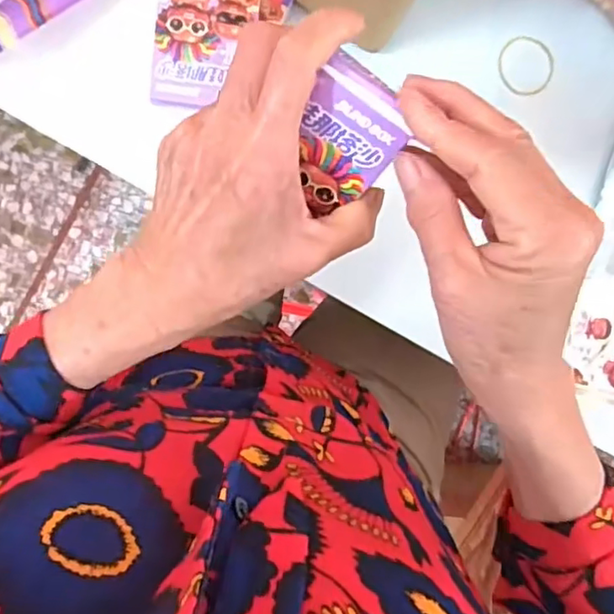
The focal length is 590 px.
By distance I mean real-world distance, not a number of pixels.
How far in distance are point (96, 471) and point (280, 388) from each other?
0.575ft

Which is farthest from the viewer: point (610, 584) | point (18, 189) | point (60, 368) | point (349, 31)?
point (18, 189)

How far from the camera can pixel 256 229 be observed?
0.248m

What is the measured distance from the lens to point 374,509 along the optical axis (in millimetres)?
317

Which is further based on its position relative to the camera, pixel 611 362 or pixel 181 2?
pixel 611 362

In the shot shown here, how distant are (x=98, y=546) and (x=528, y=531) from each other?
21.6 centimetres

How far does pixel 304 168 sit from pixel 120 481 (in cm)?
15.8

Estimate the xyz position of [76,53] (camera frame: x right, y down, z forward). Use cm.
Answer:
(-17.3, -19.0, 44.4)

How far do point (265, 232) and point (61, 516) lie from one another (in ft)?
0.445

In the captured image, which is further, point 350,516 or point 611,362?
point 611,362

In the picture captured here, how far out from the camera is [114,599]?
21.7 centimetres

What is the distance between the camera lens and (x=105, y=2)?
43.1cm

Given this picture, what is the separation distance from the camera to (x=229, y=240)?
0.249m

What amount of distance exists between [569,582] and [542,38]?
0.379 m

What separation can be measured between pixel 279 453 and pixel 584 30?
1.279 ft

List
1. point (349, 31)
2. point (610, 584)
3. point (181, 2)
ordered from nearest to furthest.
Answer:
point (349, 31), point (610, 584), point (181, 2)

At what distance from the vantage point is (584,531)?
0.283 metres

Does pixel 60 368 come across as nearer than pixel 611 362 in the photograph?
Yes

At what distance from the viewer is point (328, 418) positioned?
14.74 inches

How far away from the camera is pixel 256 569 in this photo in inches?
9.96

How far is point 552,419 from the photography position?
0.266m

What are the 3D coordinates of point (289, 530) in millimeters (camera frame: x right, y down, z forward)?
(-8, 105, 279)

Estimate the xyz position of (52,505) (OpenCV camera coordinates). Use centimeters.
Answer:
(-9.6, 7.5, 22.3)
